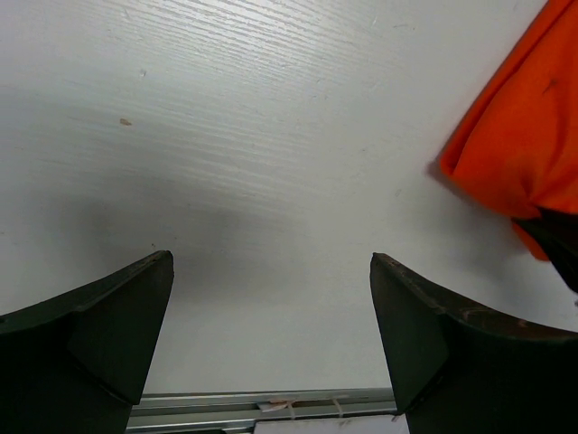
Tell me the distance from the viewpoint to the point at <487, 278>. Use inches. ~13.7 in.
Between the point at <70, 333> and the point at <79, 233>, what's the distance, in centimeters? ~16.1 cm.
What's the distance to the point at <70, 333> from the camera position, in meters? ~0.080 m.
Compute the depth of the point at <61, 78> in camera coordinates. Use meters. ~0.187 m.
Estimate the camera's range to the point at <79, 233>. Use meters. ~0.220 m.
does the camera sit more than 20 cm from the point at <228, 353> Yes.
